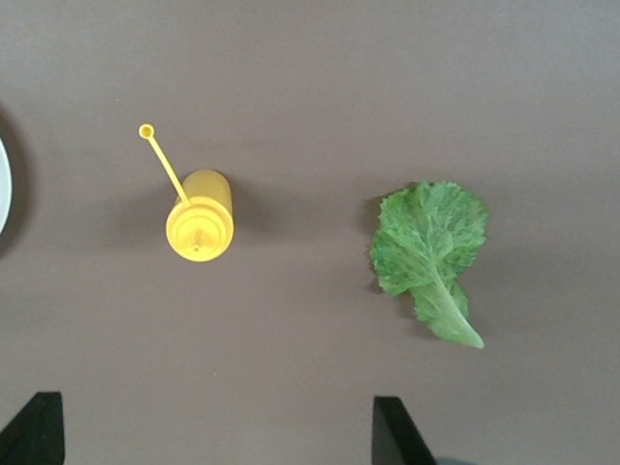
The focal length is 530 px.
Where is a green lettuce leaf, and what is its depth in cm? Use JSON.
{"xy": [428, 240], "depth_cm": 50.6}
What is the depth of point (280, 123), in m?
0.50
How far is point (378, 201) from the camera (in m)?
0.52
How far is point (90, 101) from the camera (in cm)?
48.9
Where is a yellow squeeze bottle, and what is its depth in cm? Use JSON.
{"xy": [201, 216], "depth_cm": 36.3}
